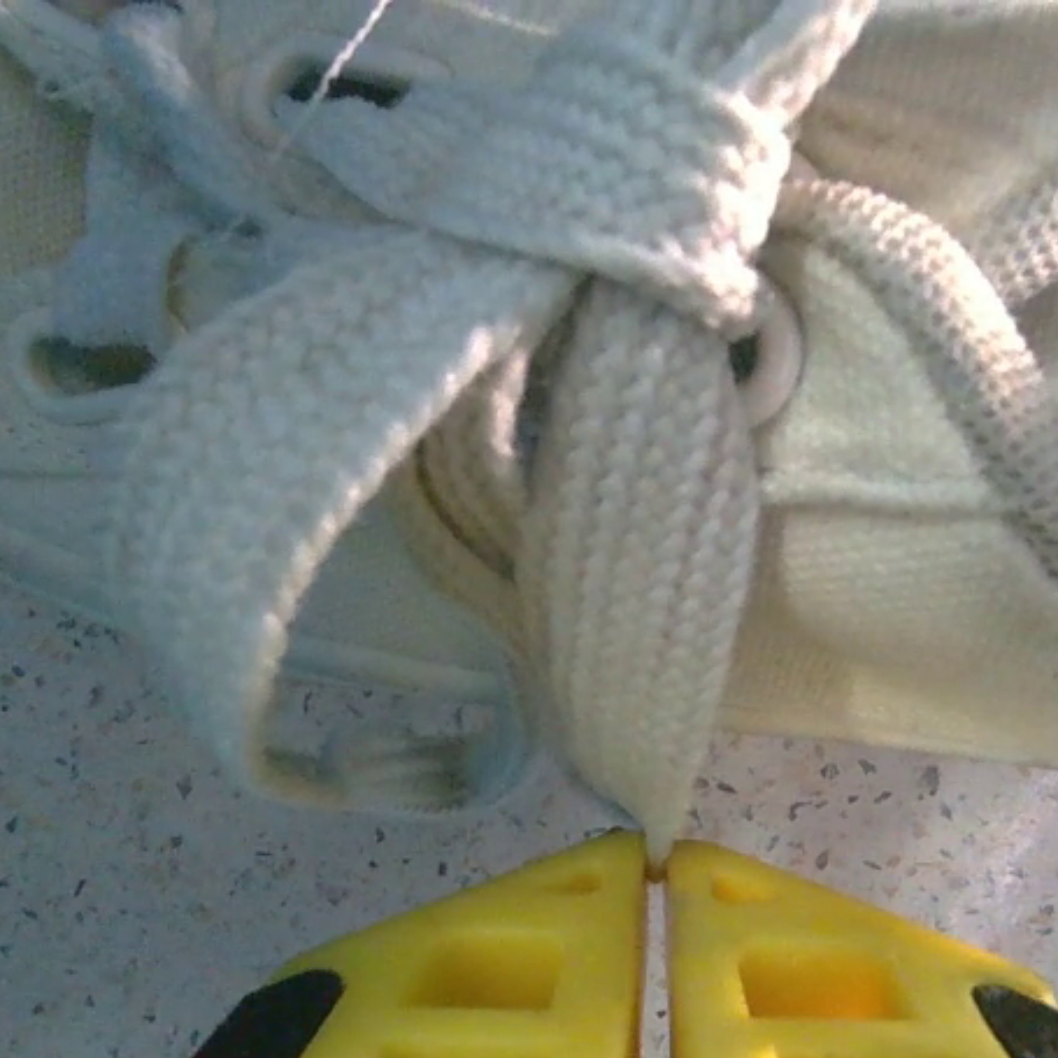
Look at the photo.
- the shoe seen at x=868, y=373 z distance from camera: 0.06 m
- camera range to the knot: 0.05 m
